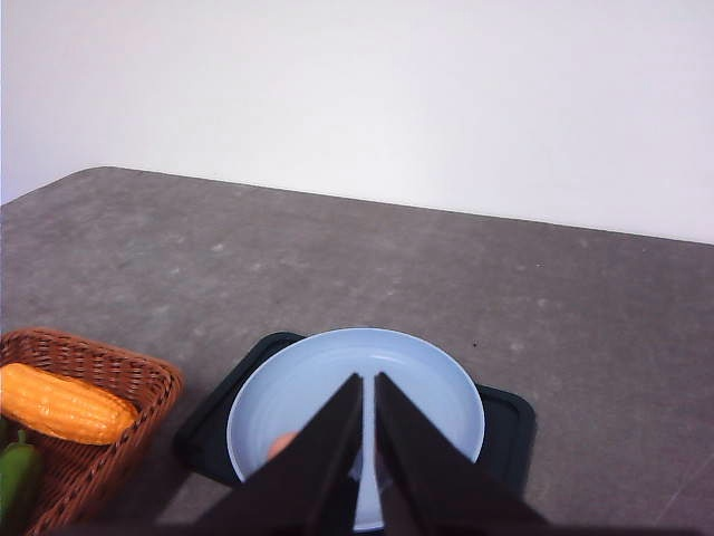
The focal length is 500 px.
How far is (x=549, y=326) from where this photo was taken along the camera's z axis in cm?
53.1

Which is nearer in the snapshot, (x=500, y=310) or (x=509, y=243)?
(x=500, y=310)

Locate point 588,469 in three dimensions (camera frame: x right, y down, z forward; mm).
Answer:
(169, 154, 386)

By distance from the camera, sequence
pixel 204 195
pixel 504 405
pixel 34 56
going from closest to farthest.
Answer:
pixel 504 405 → pixel 204 195 → pixel 34 56

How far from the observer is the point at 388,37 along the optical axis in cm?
68.0

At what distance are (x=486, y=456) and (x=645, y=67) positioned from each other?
489 mm

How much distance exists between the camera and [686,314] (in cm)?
54.0

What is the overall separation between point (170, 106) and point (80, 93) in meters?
0.192

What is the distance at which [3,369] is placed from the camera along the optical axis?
1.348 ft

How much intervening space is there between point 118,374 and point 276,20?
1.767ft

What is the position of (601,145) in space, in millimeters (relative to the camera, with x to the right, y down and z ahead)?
(303, -156, 653)

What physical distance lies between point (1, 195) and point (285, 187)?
2.304 feet

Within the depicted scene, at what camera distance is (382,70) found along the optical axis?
2.317ft

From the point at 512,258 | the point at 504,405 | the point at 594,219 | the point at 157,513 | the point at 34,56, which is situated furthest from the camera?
the point at 34,56

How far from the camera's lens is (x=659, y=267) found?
2.031 ft

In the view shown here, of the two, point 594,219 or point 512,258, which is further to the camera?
point 594,219

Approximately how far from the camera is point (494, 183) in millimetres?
728

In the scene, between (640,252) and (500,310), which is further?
(640,252)

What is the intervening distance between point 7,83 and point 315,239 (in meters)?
0.730

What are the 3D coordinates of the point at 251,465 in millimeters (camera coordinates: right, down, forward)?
(-86, 148, 377)

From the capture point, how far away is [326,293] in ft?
1.950

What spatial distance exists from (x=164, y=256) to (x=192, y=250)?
0.036 metres

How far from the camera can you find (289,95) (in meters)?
0.775
